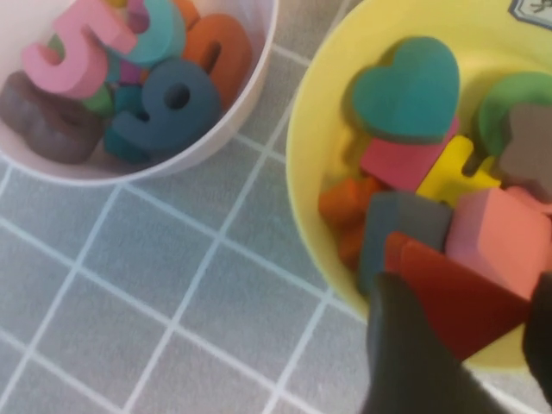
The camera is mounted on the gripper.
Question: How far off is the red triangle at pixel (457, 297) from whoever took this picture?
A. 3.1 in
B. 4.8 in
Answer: B

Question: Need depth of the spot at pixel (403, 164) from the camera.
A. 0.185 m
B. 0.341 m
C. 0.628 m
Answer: A

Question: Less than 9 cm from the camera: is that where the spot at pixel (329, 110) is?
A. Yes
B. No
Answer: B

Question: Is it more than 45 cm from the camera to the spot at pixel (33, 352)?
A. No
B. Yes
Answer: A

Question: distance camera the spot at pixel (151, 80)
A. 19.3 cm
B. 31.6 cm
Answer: A

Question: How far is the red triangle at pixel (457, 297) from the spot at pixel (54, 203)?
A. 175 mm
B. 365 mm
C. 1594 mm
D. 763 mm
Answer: A

